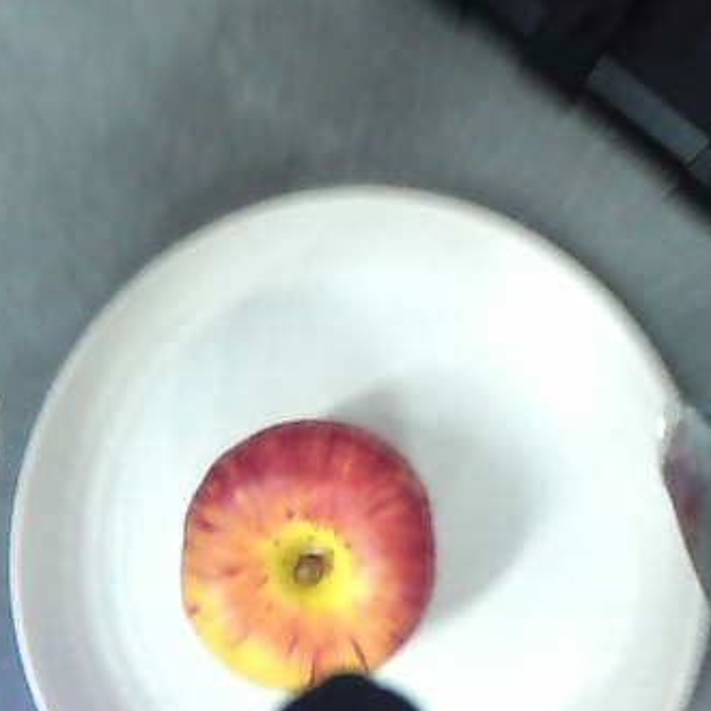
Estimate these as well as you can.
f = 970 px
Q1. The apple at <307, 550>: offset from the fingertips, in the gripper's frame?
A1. 0.6 cm left, 8.4 cm down and 7.6 cm forward

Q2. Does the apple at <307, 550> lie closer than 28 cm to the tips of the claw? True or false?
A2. true

